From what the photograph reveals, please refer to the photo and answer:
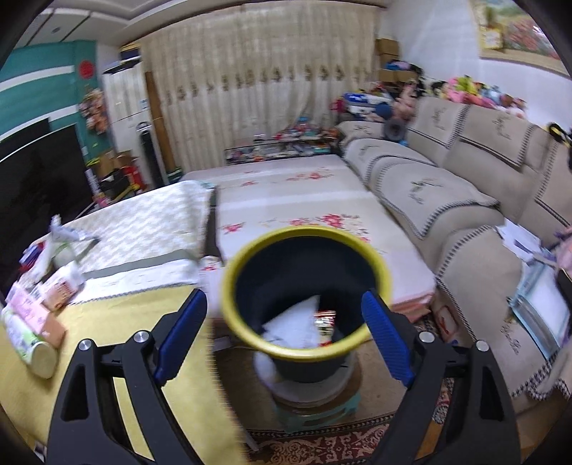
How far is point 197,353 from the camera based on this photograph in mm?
169

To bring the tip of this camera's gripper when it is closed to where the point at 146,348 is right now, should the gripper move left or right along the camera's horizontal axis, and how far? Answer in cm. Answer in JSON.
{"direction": "left", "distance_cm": 5.2}

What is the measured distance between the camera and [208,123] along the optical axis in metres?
2.408

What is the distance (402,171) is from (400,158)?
24.6 cm

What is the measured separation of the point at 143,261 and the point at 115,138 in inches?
100.13

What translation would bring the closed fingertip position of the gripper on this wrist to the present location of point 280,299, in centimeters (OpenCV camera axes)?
(-0.8, 9.0, 28.7)

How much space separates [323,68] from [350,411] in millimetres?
3022

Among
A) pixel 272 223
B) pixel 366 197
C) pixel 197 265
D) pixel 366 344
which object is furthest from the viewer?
pixel 366 197

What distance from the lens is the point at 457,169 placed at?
3.537 feet

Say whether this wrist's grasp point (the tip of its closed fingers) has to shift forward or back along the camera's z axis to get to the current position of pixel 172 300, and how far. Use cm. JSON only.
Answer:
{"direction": "forward", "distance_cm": 8.5}

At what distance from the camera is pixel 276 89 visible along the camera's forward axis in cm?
225.3

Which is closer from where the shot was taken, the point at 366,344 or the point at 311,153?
the point at 366,344

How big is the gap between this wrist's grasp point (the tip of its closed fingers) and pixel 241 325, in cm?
13.4

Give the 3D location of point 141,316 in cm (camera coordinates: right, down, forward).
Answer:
(-16.0, 9.2, 19.6)

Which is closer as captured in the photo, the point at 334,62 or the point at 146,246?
the point at 146,246

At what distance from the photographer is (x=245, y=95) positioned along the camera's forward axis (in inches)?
90.54

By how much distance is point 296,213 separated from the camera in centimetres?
134.4

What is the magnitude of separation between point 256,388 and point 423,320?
78.6 cm

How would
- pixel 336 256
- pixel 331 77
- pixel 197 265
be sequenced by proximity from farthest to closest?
pixel 331 77 → pixel 336 256 → pixel 197 265

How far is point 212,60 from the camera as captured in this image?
1934 millimetres

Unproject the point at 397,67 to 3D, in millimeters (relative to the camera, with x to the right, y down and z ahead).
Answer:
(1187, -1739, 1560)

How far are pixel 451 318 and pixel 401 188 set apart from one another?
27.34 inches

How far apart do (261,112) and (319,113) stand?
2.405ft

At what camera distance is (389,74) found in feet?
5.515

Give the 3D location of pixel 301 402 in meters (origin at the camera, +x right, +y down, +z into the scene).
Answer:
(0.036, 0.338, 0.347)

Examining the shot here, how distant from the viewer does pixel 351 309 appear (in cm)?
36.8

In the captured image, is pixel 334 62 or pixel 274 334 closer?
pixel 274 334
